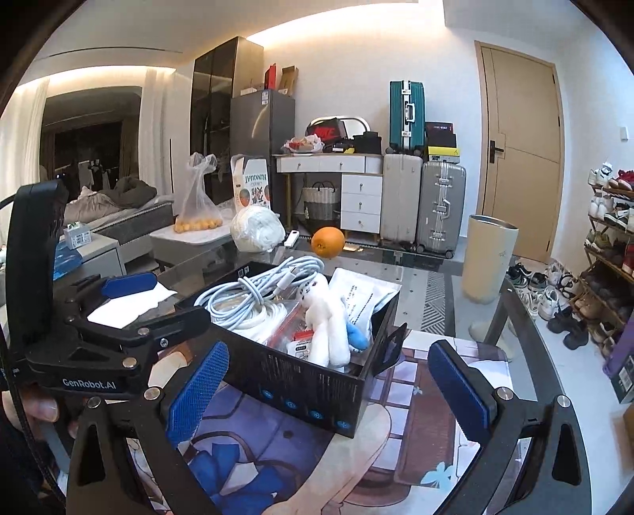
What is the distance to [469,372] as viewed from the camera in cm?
7.5

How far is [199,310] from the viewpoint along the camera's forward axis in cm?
13.2

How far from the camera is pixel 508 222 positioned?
1804 millimetres

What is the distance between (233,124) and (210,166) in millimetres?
1395

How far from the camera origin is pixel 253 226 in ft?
1.650

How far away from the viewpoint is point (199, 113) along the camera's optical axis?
215.6 centimetres

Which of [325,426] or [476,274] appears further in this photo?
[476,274]

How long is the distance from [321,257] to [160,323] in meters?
0.393

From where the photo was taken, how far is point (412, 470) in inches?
4.84

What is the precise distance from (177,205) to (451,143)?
226.6 cm

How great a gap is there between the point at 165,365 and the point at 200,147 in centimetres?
301.4

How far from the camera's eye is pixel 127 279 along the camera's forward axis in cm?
16.2

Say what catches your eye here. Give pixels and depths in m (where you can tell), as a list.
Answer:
- coiled white cable (254, 293)
- beige cylinder (489, 258): 0.292 m
- printed mat (417, 399): 0.185 m
- black box (300, 380): 0.139 m
- white plush toy (326, 320): 0.167 m

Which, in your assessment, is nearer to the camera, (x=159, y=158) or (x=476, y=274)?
(x=476, y=274)

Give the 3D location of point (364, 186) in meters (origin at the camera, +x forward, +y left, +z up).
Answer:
(1.837, -0.288, 0.700)

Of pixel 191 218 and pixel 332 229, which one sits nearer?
pixel 332 229

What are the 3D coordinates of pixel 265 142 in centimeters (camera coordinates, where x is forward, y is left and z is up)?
(193.9, 57.5, 120.6)

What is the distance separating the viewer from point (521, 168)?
154.7 centimetres
